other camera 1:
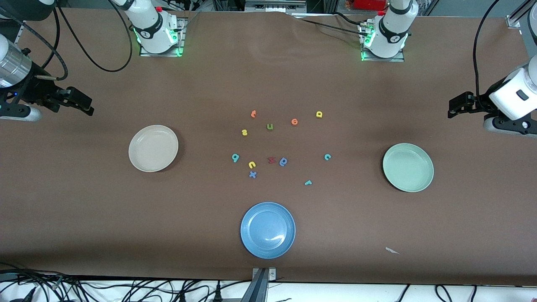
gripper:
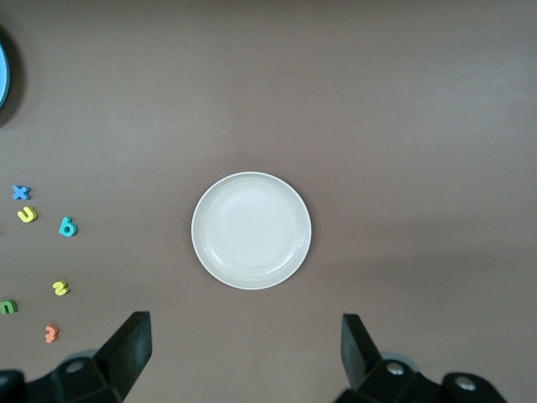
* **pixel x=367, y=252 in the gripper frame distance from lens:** 560 mm.
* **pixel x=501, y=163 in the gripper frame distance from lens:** 535 mm.
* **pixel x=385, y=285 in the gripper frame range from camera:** 566 mm.
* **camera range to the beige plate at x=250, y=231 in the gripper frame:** 556 mm.
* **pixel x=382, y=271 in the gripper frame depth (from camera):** 563 mm.
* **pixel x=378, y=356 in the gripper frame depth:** 115 mm.
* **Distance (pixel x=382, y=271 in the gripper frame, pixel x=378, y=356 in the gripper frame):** 478 mm.
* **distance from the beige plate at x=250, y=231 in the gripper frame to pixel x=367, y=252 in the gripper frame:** 206 mm.
